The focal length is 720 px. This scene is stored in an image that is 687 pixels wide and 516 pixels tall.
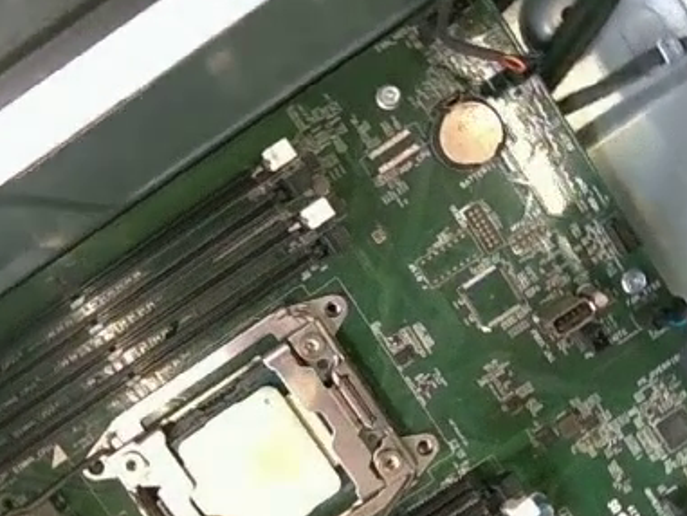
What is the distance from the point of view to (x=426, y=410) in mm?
239

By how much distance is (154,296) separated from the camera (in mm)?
227

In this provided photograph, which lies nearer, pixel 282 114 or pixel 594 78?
pixel 282 114

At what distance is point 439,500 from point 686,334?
9.4 cm

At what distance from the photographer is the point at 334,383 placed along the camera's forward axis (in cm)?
23.0

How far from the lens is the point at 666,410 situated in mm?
248

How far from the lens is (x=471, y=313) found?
239 mm

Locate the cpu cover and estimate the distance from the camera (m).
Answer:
[338,381], 0.230 m

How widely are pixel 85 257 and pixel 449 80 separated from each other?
130 mm

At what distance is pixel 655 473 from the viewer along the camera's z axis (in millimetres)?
249

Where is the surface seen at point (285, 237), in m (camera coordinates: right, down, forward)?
(-0.019, -0.006, 0.227)

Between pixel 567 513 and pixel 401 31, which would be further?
pixel 567 513

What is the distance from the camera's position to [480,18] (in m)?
0.234

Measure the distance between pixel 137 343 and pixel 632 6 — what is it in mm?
204

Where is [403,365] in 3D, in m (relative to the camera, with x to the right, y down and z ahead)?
(0.019, 0.036, 0.238)

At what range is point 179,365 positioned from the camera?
23.0 centimetres

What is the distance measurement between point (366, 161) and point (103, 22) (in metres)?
0.158
